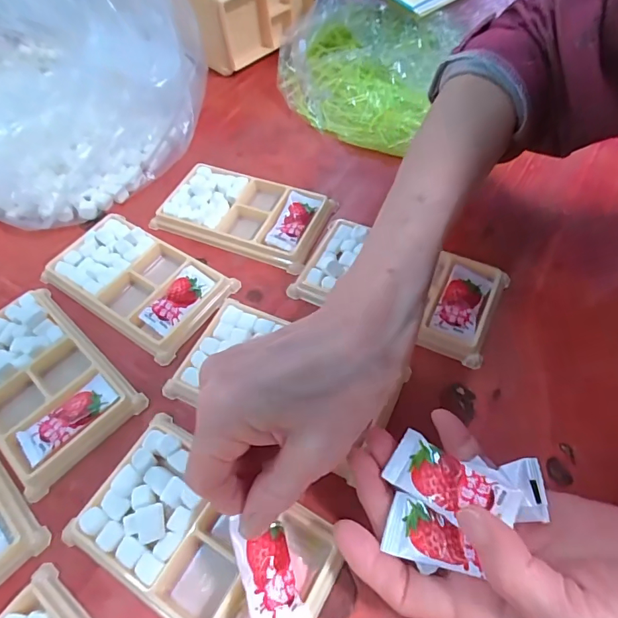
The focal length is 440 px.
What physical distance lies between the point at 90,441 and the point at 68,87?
285 millimetres

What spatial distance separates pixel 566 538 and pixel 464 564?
4.6 cm

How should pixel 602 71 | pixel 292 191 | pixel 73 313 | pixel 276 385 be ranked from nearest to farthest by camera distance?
pixel 276 385, pixel 602 71, pixel 73 313, pixel 292 191

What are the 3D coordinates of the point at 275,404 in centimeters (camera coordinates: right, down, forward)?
(-1.3, 3.7, 17.0)

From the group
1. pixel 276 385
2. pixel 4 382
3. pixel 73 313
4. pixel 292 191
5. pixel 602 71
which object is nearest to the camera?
pixel 276 385

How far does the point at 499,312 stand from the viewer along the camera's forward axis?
29.7cm

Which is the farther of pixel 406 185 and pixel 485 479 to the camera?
pixel 406 185

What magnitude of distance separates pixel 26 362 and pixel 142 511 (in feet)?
0.44

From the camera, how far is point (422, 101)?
38.9 cm

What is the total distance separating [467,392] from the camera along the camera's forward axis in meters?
0.27

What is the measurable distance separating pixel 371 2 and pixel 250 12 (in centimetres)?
12.6

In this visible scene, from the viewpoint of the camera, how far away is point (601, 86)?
241mm

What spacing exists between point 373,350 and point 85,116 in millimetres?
341

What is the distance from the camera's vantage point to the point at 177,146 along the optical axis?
1.326 ft

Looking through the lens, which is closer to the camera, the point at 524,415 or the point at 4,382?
the point at 524,415

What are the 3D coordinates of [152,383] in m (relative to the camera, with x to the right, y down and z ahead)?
(-0.102, 0.049, 0.285)

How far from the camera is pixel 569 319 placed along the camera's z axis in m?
0.29

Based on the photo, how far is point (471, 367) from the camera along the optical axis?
0.28 metres

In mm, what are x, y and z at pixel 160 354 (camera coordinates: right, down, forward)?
(-98, 30, 291)

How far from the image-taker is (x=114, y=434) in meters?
0.27

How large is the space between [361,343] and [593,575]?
12.2cm

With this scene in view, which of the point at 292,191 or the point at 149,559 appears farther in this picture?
the point at 292,191

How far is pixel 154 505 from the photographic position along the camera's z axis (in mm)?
233
